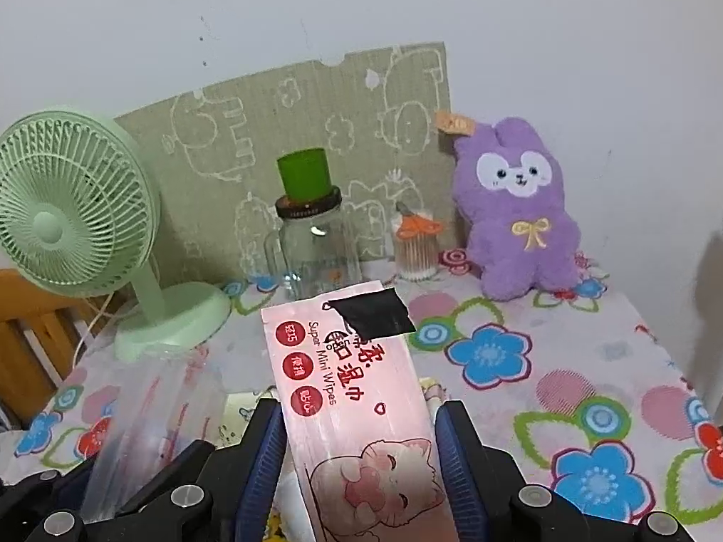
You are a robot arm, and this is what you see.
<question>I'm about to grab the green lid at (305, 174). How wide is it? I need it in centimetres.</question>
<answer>The green lid at (305, 174): about 4.7 cm.</answer>
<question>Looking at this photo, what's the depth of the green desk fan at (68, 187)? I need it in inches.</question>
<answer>It's about 13.0 in away.</answer>
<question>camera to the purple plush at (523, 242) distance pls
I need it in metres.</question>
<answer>About 0.443 m.</answer>
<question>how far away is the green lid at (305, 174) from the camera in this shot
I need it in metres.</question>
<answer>It's roughly 0.427 m from the lens.</answer>
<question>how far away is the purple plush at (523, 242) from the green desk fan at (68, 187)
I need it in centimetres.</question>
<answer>46.0 cm or so.</answer>
